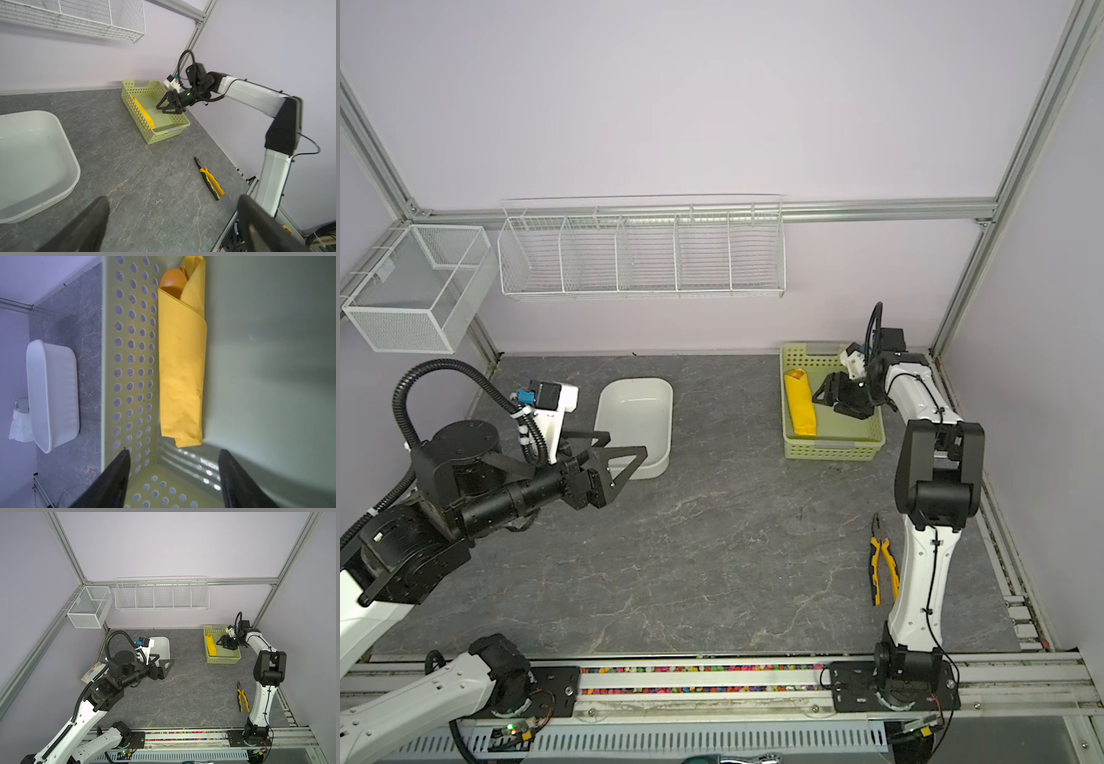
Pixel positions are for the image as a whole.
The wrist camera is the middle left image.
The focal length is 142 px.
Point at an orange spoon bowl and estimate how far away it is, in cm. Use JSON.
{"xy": [171, 281], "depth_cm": 15.8}
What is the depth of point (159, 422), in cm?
21.0
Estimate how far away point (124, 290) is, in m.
0.146
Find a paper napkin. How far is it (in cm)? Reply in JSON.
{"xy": [181, 369], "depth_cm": 15.6}
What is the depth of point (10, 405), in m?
0.602
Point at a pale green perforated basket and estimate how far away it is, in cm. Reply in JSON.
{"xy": [131, 365], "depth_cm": 16.3}
